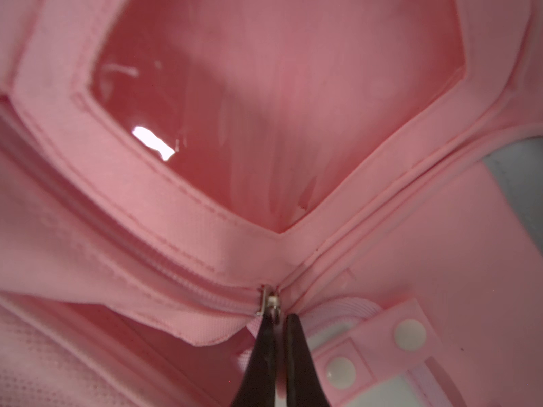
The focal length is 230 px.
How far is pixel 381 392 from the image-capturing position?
9.6 cm

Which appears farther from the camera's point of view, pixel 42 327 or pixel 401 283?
pixel 401 283

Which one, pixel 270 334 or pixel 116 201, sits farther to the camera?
pixel 270 334

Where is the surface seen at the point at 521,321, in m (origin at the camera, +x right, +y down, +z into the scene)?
(0.104, 0.046, 0.093)

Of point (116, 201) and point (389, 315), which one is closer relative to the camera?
point (116, 201)

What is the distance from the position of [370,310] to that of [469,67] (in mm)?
92

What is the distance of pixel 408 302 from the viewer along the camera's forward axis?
95 mm

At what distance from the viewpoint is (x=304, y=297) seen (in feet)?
0.308

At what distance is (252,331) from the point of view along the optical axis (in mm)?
94

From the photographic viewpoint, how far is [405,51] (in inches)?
3.01

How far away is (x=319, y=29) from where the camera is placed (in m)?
0.071

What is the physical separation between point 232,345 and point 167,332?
0.027m

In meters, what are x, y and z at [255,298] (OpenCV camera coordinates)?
(-0.006, 0.036, 0.094)

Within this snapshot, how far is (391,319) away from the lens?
0.094m

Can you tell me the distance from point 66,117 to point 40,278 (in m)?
0.044

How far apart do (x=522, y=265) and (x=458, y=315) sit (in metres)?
0.031

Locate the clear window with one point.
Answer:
(153,141)

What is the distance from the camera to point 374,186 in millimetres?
88
